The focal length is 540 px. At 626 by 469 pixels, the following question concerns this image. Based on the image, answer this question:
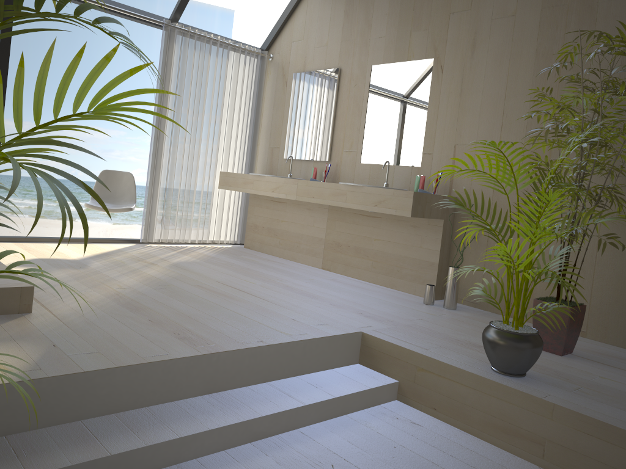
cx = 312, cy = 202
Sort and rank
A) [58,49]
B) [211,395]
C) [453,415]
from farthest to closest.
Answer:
[58,49], [453,415], [211,395]

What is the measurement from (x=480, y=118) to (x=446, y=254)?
40.6 inches

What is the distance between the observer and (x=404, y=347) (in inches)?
104

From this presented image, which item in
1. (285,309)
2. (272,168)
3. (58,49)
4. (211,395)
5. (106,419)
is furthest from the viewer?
(58,49)

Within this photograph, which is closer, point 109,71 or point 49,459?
point 49,459

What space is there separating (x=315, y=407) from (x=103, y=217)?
13.6m

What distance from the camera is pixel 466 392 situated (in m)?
2.38

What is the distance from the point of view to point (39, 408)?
5.86ft

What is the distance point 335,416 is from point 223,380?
0.52 meters

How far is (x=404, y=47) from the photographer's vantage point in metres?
4.49

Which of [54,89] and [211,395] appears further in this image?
[54,89]

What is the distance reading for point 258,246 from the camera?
5.55 metres

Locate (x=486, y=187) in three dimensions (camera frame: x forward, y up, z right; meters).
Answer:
(3.86, 0.10, 1.24)

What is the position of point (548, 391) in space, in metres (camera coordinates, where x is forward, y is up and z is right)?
(2.24, -0.78, 0.97)

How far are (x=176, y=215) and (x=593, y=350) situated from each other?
369 centimetres

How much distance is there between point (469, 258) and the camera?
12.9ft

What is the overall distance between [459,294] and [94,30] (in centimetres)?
1328

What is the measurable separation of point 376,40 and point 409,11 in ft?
1.27

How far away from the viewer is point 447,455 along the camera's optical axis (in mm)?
2140

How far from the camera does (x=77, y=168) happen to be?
3.02ft

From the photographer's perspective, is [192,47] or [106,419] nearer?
[106,419]

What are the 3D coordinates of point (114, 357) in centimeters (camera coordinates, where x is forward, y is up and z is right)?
(205, -59, -75)

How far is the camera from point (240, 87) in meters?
5.60
